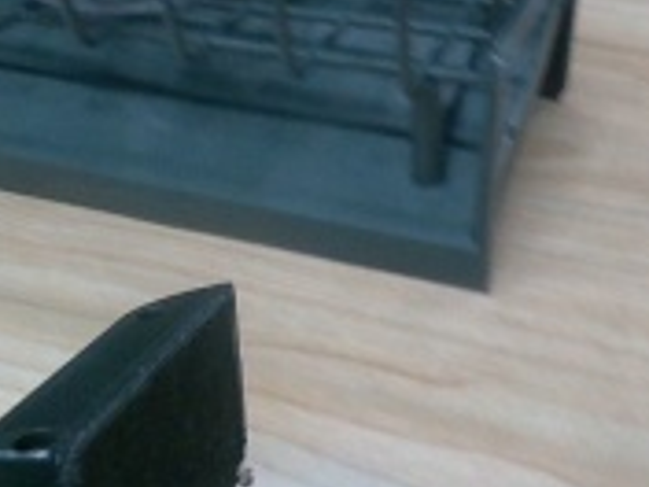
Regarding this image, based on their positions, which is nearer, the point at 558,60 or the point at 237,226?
the point at 237,226

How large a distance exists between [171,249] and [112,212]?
24 millimetres

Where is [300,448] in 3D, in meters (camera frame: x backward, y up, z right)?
(-0.163, -0.041, -0.004)

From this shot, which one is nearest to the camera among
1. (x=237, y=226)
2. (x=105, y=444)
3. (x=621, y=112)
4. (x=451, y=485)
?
(x=105, y=444)

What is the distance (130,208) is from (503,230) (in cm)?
9.8

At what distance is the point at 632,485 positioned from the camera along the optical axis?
144 millimetres

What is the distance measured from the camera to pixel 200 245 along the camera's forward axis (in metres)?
0.215

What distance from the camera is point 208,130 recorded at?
0.731 feet

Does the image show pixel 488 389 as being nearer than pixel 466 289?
Yes

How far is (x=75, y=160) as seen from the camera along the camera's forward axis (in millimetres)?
227

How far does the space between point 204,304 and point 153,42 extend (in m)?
0.167

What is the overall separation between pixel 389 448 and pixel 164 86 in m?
0.124

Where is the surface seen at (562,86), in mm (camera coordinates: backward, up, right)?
(-249, 50, 76)

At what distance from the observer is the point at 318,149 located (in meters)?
0.210

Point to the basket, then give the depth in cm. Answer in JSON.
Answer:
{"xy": [256, 201], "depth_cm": 20.6}

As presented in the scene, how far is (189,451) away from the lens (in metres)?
0.082

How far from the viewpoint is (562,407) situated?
0.527 feet

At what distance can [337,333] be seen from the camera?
185 mm
